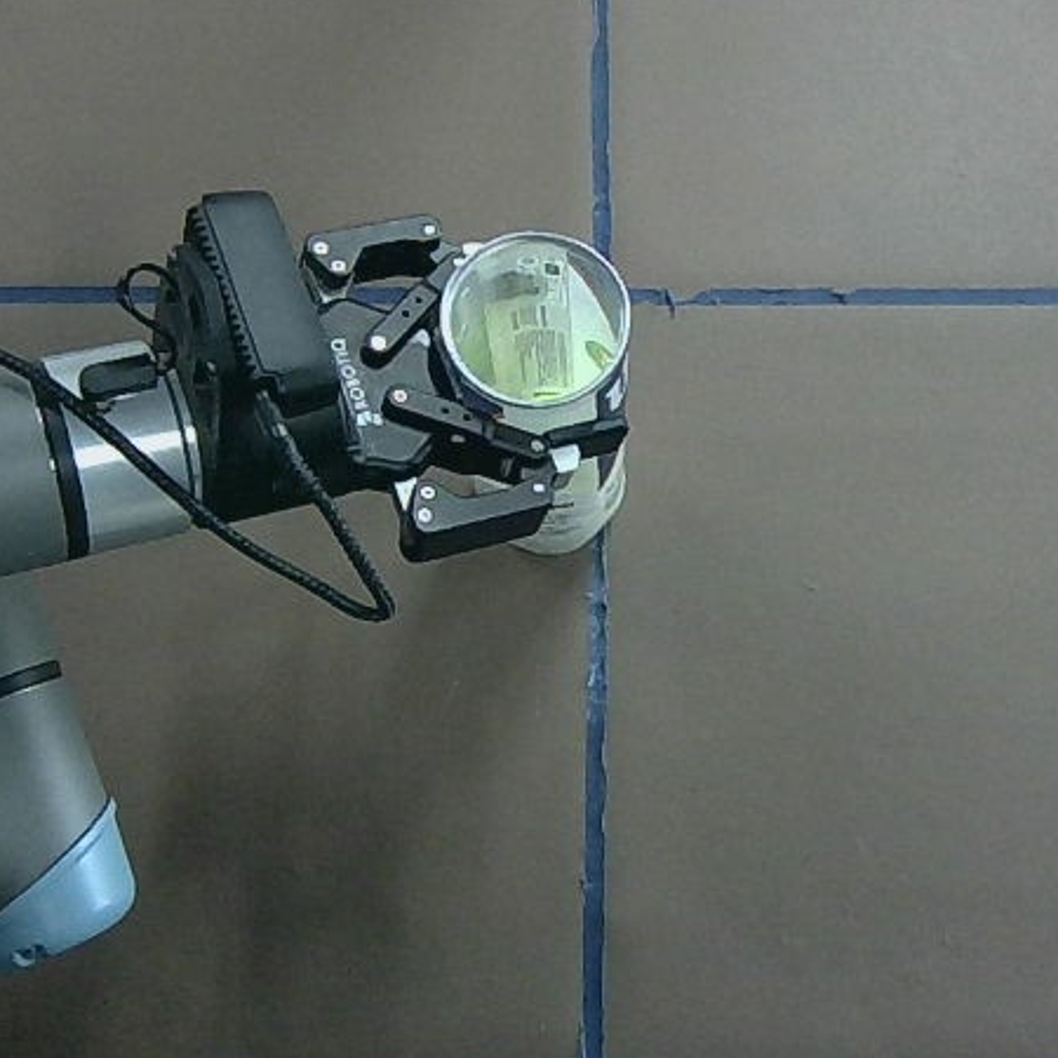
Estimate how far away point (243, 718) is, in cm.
81.7
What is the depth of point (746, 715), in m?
0.82
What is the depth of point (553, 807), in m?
0.80
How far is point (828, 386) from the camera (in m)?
0.88
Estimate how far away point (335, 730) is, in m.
0.81
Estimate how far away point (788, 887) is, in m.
0.79
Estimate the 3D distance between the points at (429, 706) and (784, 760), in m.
0.18
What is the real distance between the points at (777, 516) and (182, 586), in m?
0.31
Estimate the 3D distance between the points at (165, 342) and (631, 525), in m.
0.32
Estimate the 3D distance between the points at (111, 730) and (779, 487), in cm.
35.8
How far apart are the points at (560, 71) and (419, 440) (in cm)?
37.6
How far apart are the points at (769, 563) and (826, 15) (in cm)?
34.1
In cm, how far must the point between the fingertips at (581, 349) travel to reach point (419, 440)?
9.2
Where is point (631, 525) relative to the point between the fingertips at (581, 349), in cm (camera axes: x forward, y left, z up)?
15.2, -2.0, -7.8
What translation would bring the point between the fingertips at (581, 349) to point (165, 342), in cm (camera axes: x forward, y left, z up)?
-11.6, 14.4, -0.8
